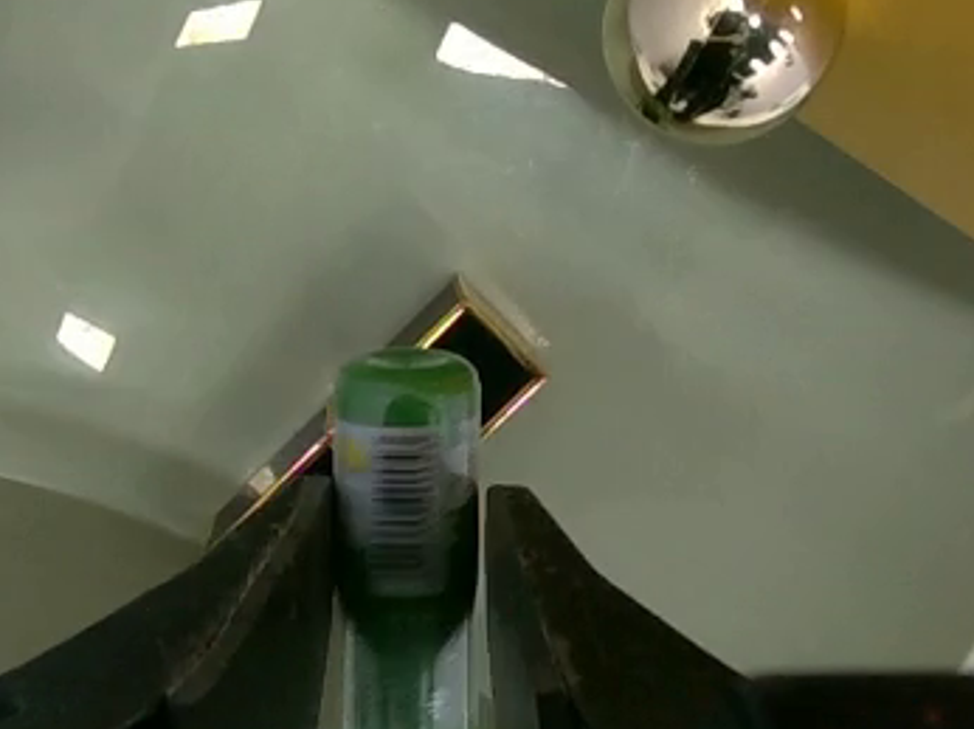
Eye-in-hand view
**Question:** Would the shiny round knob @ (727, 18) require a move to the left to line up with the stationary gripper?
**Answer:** yes

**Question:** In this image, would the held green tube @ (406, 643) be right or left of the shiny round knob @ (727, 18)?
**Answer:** left

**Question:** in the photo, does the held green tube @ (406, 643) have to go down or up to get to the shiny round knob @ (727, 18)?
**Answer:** up

